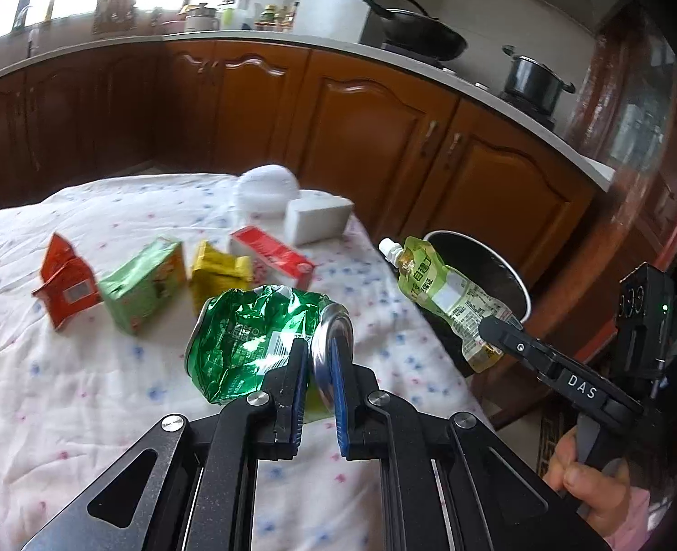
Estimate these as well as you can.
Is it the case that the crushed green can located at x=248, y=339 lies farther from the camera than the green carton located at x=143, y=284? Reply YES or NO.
NO

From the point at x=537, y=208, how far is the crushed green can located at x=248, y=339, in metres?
0.770 metres

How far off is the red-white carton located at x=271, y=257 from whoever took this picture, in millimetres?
242 millimetres

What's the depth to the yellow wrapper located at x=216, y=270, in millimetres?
211 millimetres

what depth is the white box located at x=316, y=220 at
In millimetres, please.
319 millimetres

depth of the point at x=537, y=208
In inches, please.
23.5 inches

